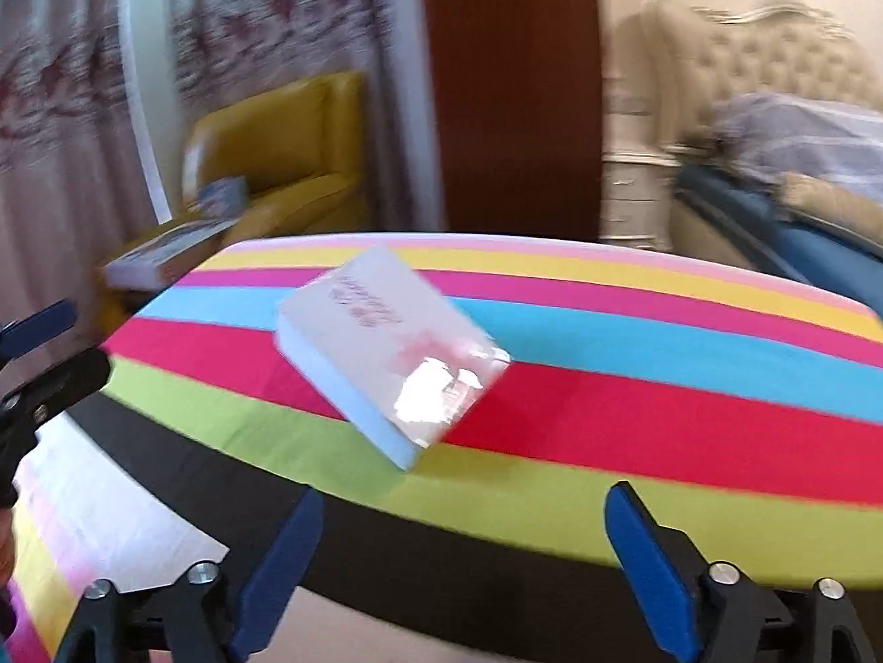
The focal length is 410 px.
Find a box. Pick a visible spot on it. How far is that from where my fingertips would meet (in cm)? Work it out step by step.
Where the fingertips would meet: at (467, 497), depth ≈ 12.9 cm
Box: at (389, 356), depth ≈ 16.4 cm
Forward = object depth - fingertip depth = 16.4 - 12.9 = 3.5 cm
Right of the fingertips ≈ -3.1 cm
Down from the fingertips ≈ -4.8 cm
Straight-line distance = √(forward² + right² + down²) = √(3.5² + (-3.1)² + (-4.8)²) = 6.7 cm
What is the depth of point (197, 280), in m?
0.428
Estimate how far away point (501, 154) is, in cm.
56.1
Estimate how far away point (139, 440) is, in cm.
21.5
